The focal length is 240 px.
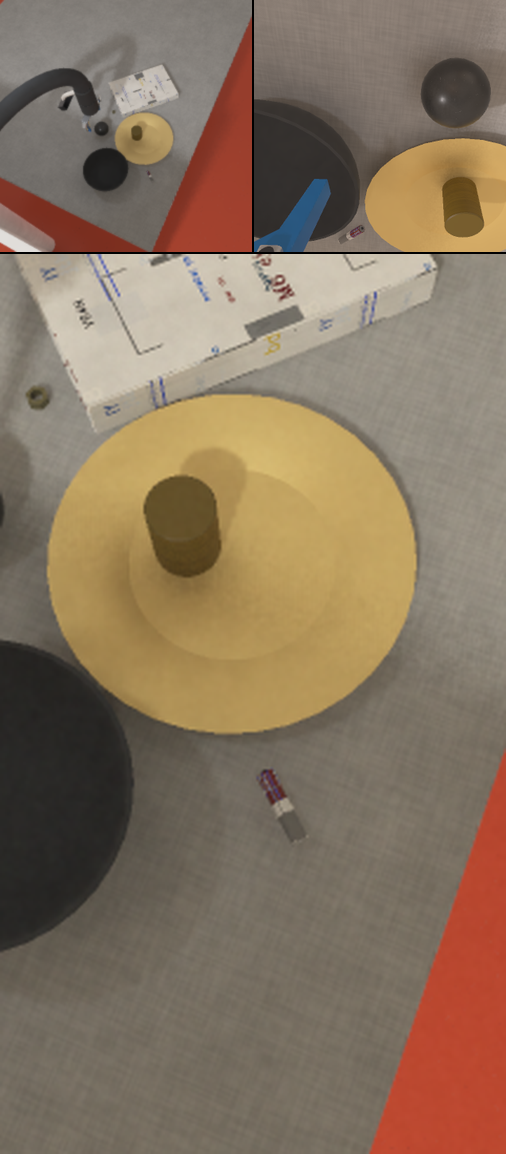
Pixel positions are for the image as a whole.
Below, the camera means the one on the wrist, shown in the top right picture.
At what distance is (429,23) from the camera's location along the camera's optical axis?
0.193m

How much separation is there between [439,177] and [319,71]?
0.168m

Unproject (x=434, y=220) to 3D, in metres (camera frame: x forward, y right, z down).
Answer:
(0.318, 0.073, 0.127)

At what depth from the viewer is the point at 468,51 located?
19.8cm

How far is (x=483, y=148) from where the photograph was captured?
0.233m

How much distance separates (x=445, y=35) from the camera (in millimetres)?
196

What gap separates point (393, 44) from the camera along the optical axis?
0.208 metres

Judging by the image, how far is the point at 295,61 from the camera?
0.765ft

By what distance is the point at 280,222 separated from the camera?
11.43 inches

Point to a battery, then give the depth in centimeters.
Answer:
[351,234], 34.8 centimeters

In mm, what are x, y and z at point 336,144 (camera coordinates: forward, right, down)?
(207, -33, 15)

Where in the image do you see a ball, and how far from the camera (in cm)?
(455, 93), 16.4 cm

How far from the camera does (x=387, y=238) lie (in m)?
0.334

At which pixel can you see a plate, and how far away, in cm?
(419,202), 30.2 cm

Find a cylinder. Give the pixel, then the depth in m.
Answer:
[461,207], 0.233 m

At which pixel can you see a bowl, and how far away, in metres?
(262,165), 0.298 metres
